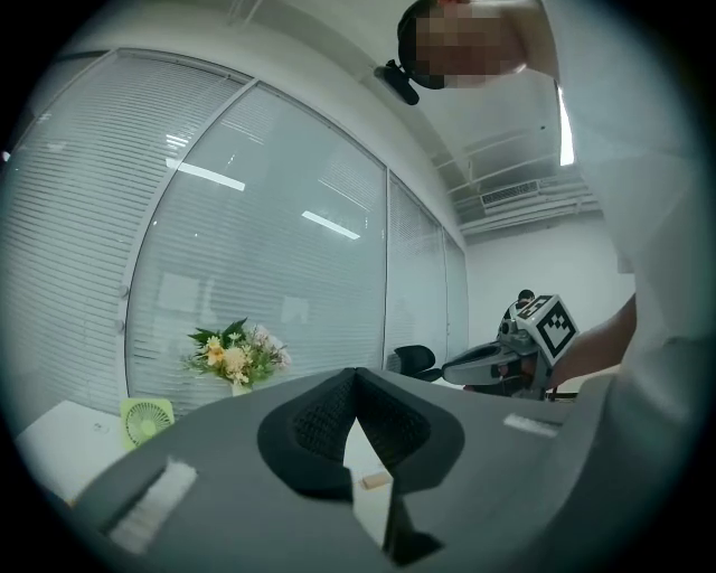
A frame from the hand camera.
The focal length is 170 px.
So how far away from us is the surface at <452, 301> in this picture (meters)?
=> 1.856
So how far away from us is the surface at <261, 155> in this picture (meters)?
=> 0.554
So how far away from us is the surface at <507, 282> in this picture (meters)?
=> 2.159
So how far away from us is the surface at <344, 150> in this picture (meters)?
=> 0.894
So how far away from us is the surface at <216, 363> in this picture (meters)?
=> 0.284
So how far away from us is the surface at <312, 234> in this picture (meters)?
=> 0.704
